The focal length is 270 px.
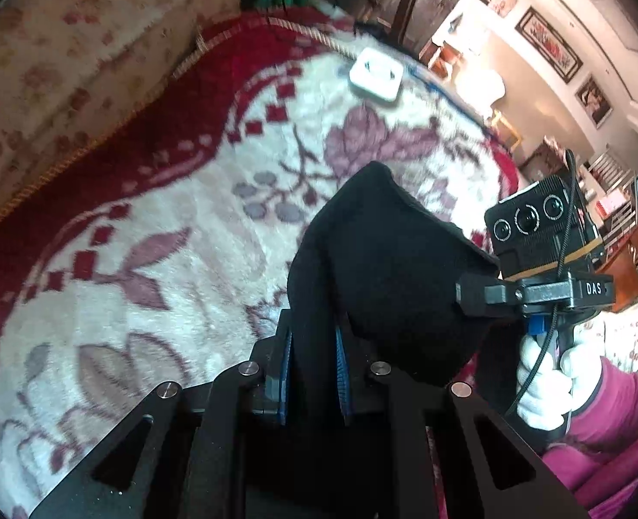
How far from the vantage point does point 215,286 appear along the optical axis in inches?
6.83

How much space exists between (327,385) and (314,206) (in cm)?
19.4

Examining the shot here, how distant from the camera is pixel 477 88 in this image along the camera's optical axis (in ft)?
9.765

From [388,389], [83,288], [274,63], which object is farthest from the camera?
[274,63]

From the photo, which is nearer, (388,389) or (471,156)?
(388,389)

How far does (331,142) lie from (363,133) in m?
0.038

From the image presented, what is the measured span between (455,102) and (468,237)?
10.66 inches

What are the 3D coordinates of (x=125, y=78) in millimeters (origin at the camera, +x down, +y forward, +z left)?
(-210, 192, 223)

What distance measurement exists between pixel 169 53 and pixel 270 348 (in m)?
0.374

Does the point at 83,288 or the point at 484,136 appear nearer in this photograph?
the point at 83,288

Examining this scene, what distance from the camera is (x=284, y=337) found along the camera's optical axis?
9.8 cm

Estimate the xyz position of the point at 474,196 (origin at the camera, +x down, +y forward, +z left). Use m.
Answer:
(-0.075, 0.273, -0.186)

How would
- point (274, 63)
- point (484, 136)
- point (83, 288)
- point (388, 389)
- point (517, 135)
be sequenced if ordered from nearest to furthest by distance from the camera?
point (388, 389), point (83, 288), point (274, 63), point (484, 136), point (517, 135)

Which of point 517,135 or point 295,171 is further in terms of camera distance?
point 517,135

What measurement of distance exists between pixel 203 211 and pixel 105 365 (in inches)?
5.75

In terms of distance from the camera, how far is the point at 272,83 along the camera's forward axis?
0.874ft

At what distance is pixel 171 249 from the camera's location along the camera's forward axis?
0.580ft

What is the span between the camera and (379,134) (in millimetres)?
274

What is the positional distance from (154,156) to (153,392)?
26.0 centimetres

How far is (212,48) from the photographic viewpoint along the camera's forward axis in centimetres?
25.0

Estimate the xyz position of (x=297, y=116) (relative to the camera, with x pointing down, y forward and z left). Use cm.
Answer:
(-16.4, 27.6, 2.4)

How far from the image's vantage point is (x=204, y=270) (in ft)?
0.581

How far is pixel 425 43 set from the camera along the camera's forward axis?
170.3 cm
